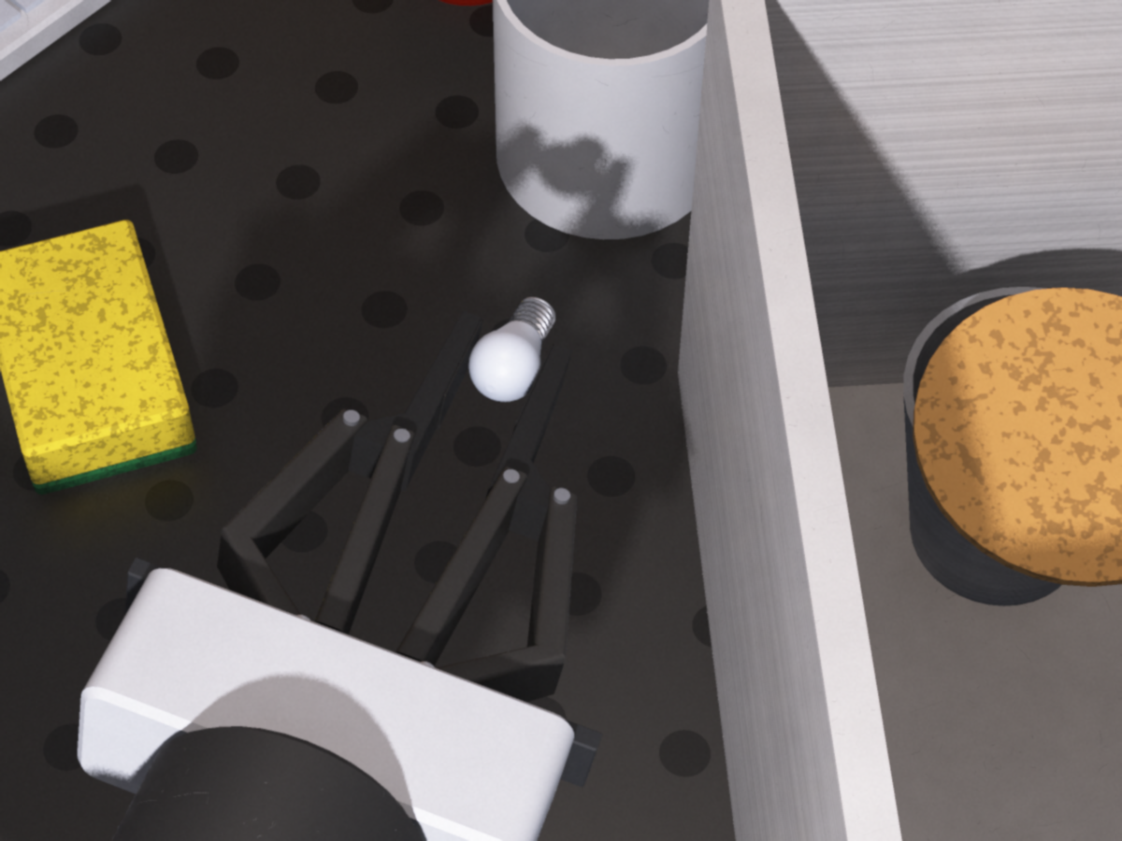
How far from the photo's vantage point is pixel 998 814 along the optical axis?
2.637ft

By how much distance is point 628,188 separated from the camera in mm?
911

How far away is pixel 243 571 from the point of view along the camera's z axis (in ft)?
2.12

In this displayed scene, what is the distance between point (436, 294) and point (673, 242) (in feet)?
0.30

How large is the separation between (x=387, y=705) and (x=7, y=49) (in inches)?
17.77

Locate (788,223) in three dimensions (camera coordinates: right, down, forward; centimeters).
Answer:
(6.1, -5.3, 66.3)

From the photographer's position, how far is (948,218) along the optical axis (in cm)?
81.6

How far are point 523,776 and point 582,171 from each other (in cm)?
34.6

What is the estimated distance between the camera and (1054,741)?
818 mm

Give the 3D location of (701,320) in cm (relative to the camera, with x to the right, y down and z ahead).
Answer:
(4.6, -3.3, 81.0)

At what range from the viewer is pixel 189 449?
87.7 centimetres

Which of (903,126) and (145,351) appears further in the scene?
(145,351)

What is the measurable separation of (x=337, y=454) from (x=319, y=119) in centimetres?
31.7

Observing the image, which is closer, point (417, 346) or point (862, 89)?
point (862, 89)

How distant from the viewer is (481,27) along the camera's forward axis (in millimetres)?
994

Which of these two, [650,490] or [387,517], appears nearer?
[387,517]

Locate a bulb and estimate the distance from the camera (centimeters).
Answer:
(512, 352), 71.2 centimeters

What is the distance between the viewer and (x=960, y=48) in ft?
2.44
